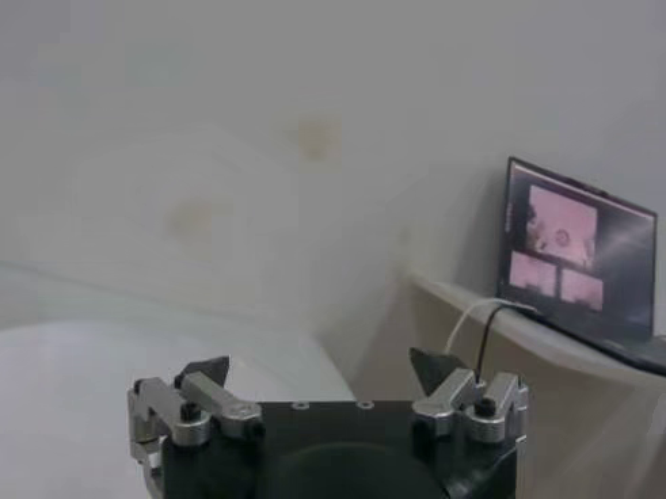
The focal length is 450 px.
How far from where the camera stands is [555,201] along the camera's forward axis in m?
0.819

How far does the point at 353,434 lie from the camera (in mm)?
147

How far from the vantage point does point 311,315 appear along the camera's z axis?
0.770 metres

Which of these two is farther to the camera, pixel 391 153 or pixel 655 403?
pixel 655 403

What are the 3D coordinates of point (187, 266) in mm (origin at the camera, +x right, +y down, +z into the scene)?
(-231, 27, 696)

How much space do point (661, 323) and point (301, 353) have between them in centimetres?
80.9

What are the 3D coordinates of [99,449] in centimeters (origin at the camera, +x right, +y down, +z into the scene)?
(-17.5, 15.0, 31.8)

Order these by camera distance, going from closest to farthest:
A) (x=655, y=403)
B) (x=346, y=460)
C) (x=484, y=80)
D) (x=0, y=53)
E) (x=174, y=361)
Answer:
1. (x=346, y=460)
2. (x=174, y=361)
3. (x=0, y=53)
4. (x=484, y=80)
5. (x=655, y=403)

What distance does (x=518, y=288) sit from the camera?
0.754 metres

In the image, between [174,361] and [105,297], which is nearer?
[174,361]

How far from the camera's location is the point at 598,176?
34.97 inches

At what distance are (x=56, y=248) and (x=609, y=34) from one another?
39.76 inches

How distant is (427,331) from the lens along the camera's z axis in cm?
83.0

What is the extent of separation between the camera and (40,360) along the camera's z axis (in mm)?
390

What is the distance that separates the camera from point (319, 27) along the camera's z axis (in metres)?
0.694

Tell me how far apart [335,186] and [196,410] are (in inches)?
24.43

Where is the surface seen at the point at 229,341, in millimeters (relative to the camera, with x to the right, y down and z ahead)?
(-147, 130, 624)

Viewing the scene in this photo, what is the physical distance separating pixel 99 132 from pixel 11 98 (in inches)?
5.01

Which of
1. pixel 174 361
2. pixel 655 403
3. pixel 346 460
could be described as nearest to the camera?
pixel 346 460

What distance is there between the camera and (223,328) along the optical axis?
665mm

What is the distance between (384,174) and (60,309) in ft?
1.728

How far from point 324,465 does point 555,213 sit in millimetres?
799

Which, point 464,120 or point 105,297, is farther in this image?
point 464,120
